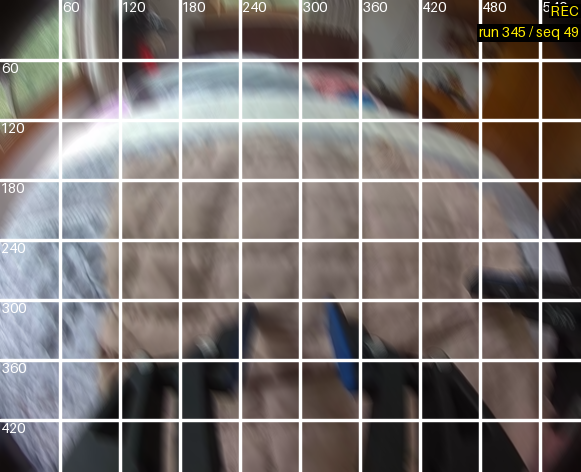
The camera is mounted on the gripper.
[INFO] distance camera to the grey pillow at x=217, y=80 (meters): 0.559
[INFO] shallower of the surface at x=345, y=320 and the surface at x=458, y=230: surface at x=345, y=320
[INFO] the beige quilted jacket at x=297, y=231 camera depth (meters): 0.153
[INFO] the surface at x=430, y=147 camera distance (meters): 0.373
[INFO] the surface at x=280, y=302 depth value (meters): 0.129
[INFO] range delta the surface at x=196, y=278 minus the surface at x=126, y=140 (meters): -0.152
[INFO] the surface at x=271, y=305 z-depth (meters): 0.128
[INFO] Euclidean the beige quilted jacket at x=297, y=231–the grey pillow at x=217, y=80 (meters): 0.721
